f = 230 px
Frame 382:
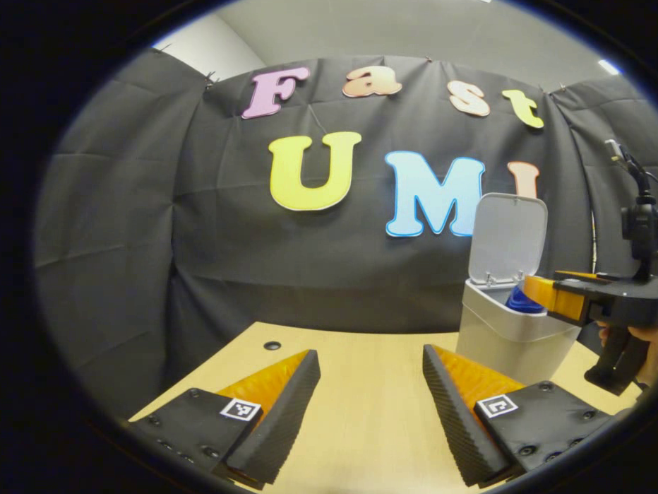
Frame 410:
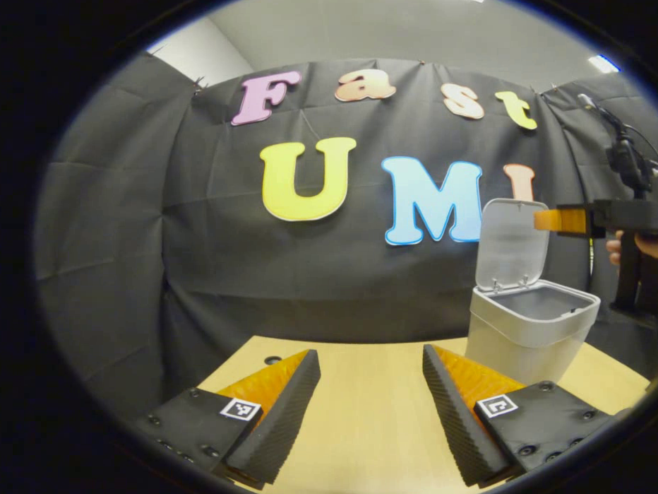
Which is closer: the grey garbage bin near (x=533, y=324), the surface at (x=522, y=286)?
That would be the grey garbage bin near (x=533, y=324).

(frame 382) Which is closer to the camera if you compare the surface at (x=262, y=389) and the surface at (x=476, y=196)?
The surface at (x=262, y=389) is nearer.

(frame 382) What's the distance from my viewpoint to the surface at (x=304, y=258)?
I'd estimate 79 centimetres.

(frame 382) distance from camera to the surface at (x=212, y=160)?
83 centimetres from the camera.

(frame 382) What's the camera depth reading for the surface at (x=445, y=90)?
Looks like 62 centimetres.

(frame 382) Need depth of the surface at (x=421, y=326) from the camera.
About 73 centimetres from the camera.

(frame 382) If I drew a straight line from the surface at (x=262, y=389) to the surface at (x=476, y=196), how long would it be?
I'd say 84 centimetres.

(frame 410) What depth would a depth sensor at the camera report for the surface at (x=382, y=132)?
The camera is 70 centimetres from the surface at (x=382, y=132).

